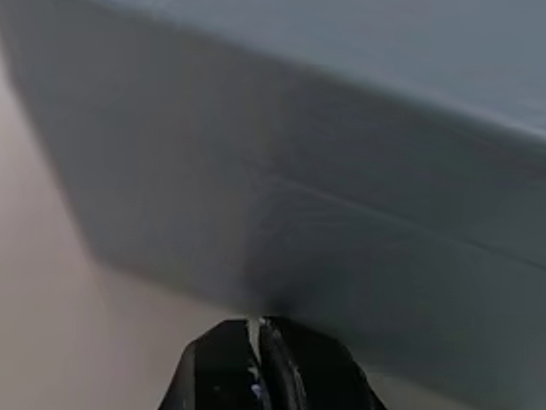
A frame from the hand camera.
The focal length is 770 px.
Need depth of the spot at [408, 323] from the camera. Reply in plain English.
Roughly 8 centimetres.
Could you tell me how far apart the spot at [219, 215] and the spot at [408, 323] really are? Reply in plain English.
Somewhere around 2 centimetres.
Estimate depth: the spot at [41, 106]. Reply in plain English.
Somewhere near 7 centimetres.
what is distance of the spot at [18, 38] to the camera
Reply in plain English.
Maybe 6 centimetres.
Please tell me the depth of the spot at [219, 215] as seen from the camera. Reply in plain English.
Estimated at 8 centimetres.
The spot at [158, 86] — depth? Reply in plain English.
Its depth is about 6 centimetres.
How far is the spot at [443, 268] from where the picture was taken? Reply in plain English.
Approximately 7 centimetres.
